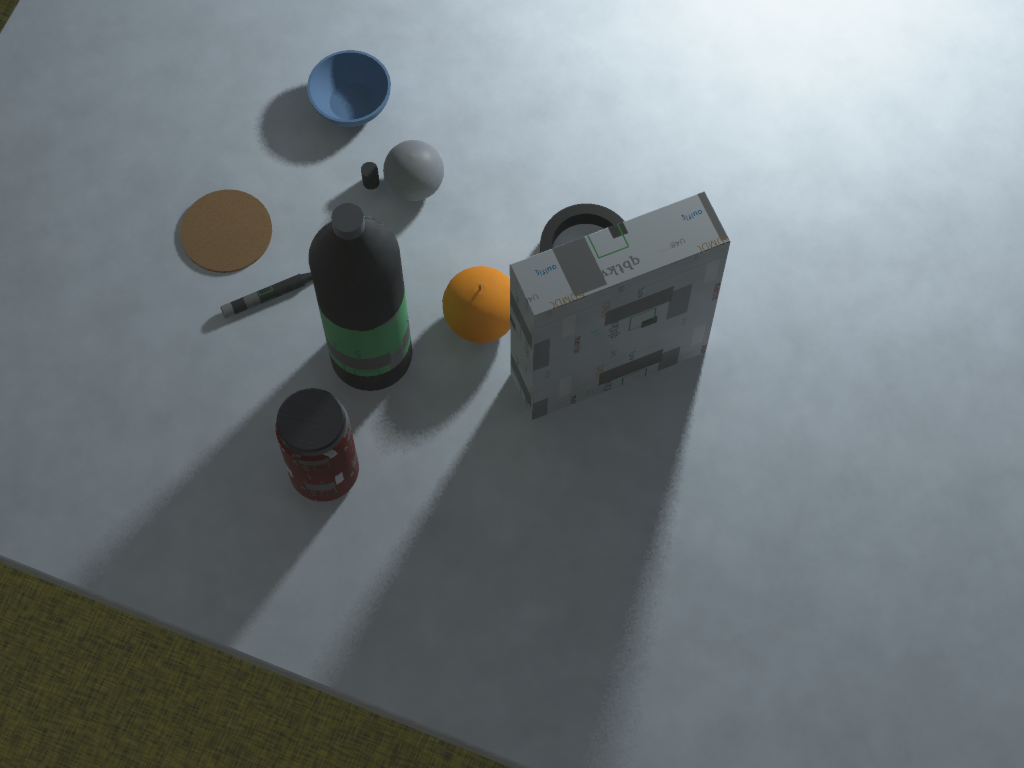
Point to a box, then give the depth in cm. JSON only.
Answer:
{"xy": [615, 304], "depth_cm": 184.0}

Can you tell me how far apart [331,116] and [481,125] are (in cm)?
16.9

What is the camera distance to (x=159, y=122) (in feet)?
7.12

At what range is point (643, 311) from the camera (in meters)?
1.88

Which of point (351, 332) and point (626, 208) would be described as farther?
point (626, 208)

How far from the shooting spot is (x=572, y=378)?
6.454ft

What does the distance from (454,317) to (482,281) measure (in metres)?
0.05

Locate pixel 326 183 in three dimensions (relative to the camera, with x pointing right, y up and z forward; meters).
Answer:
(-0.206, 0.223, 2.138)

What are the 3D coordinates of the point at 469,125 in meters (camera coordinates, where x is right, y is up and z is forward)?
(-0.048, 0.291, 2.166)

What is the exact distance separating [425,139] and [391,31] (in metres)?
0.15

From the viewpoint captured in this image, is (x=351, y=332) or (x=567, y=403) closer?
(x=351, y=332)

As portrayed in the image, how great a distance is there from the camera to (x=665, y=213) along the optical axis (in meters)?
1.83

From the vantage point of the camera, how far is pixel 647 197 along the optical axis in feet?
6.99

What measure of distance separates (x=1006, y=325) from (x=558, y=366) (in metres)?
0.51

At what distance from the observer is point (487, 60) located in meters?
2.20

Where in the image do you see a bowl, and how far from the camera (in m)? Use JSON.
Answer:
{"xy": [349, 88], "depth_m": 2.181}

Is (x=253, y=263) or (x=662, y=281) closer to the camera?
(x=662, y=281)

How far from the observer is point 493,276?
2.02 m

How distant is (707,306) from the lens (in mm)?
1941
